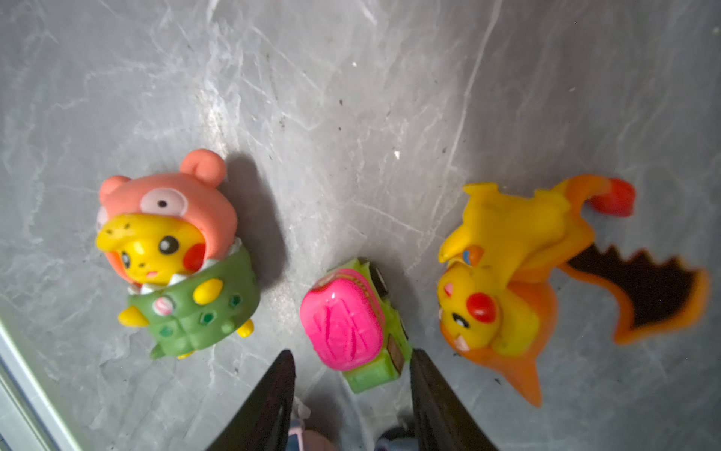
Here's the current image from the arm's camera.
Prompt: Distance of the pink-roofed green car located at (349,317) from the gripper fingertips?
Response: ~25mm

